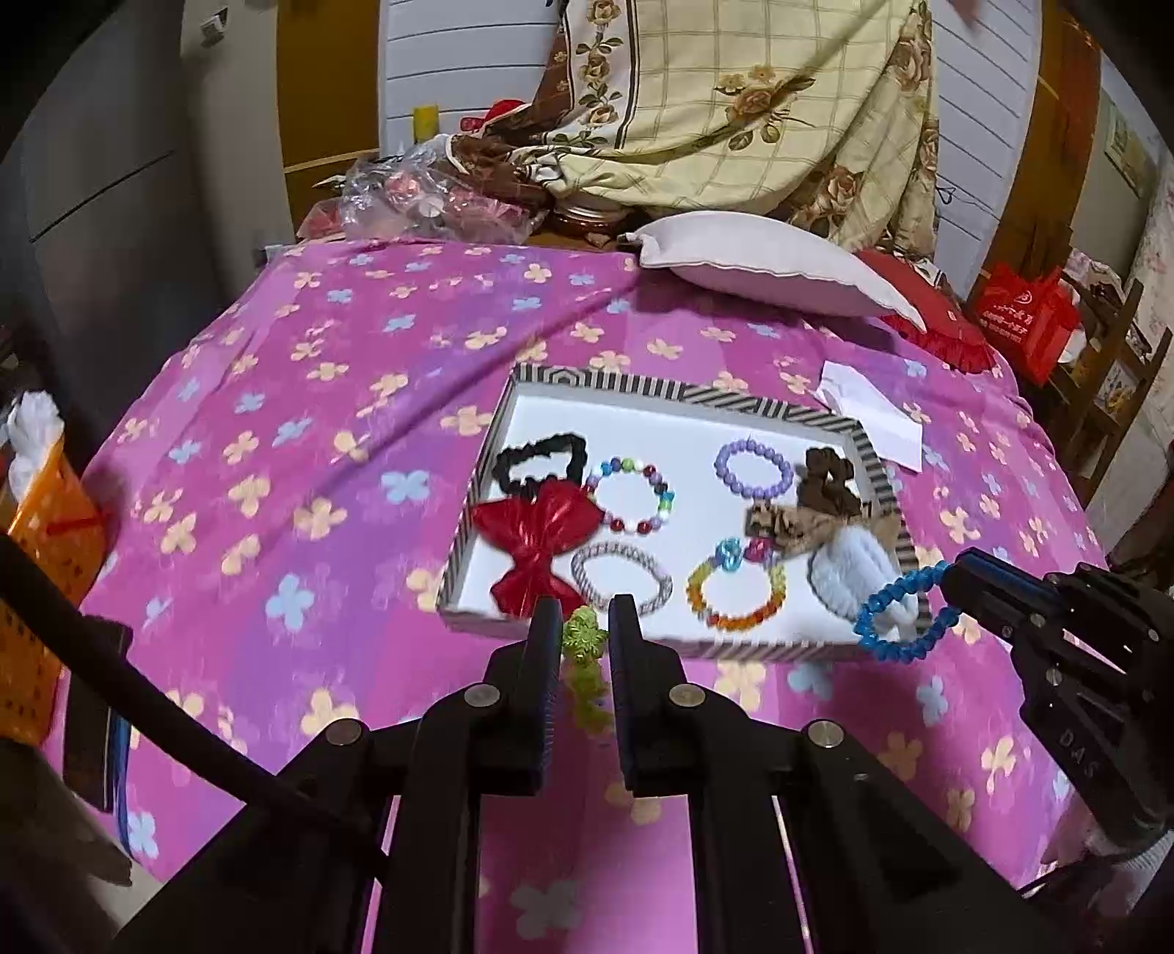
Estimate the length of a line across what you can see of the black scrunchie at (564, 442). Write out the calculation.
Physical size ≈ 7.2 cm
Opposite edges: (496, 480), (586, 457)
Size in the image = √((586 - 496)² + (480 - 457)²) = 93 px
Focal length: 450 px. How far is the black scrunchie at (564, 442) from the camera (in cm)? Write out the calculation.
Depth = focal length · physical size / size in the image = 450 · 7.2 / 93 = 34.8 cm
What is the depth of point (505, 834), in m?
0.186
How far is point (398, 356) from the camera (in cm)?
43.5
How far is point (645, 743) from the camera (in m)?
0.072
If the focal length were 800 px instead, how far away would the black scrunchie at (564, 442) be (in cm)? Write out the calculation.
Depth = focal length · physical size / size in the image = 800 · 7.2 / 93 = 61.9 cm
